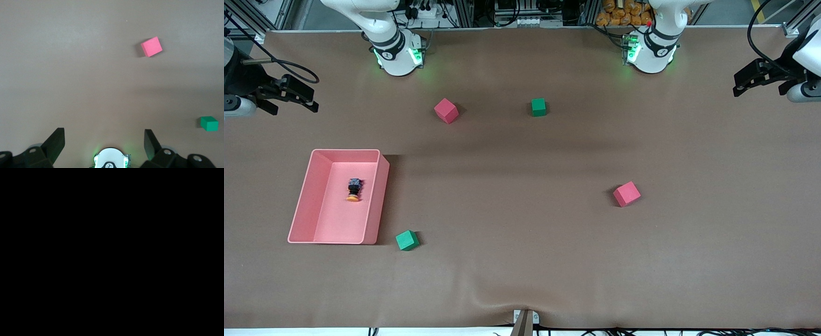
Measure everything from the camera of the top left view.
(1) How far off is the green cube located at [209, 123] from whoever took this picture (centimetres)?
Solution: Its depth is about 61.6 centimetres.
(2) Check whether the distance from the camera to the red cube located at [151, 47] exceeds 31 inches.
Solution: no
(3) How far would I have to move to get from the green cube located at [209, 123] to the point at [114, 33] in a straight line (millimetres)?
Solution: It's about 589 millimetres.
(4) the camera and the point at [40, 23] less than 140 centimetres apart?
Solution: yes
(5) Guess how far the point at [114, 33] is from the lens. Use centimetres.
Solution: I'd say 58.2 centimetres.
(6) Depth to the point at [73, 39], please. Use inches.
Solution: 23.5 inches or so.
